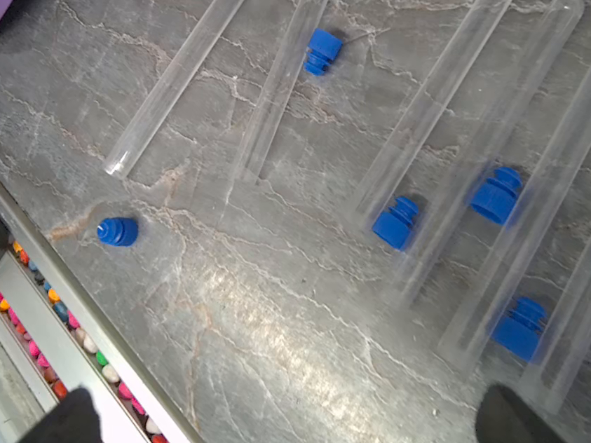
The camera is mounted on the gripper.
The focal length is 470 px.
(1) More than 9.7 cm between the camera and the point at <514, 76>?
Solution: yes
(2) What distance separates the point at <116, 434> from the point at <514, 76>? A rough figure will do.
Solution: Looks like 27 cm.
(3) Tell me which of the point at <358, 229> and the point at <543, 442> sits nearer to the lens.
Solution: The point at <543, 442>.
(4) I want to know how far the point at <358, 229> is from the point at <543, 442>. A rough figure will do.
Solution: Approximately 15 cm.
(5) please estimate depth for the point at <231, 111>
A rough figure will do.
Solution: I'd say 26 cm.
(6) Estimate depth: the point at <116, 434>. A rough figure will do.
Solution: Looks like 27 cm.
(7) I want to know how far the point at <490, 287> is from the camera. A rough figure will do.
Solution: Its depth is about 21 cm.
